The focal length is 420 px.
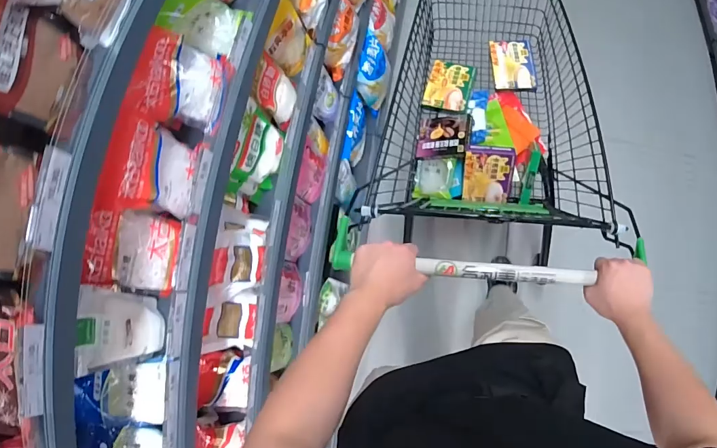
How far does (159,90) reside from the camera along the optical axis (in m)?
0.551

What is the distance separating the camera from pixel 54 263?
1.140ft

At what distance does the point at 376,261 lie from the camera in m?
0.604

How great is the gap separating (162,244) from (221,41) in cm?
36.7

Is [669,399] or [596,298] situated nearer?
[669,399]

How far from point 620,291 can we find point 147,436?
0.763 meters

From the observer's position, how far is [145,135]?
51.9cm

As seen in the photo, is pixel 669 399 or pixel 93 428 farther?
pixel 93 428

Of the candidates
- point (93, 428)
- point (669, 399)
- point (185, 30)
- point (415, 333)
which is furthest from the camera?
point (415, 333)

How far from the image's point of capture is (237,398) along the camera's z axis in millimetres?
828

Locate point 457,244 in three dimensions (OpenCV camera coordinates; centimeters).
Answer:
(36.9, 7.4, 151.8)

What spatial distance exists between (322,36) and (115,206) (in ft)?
2.413

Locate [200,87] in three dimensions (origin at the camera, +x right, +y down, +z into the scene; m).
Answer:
(-0.256, -0.217, 0.607)

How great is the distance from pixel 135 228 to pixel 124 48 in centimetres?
27.2

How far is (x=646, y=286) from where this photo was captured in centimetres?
51.2

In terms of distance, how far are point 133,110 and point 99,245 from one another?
19.8 cm

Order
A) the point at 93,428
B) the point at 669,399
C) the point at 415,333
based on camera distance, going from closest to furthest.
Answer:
the point at 669,399 < the point at 93,428 < the point at 415,333

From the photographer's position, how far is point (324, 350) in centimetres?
50.3

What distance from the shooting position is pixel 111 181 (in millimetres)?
488

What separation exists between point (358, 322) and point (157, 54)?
1.635 ft

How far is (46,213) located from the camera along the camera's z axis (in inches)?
13.26

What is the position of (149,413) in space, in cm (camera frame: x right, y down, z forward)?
(-33.7, 29.0, 54.5)
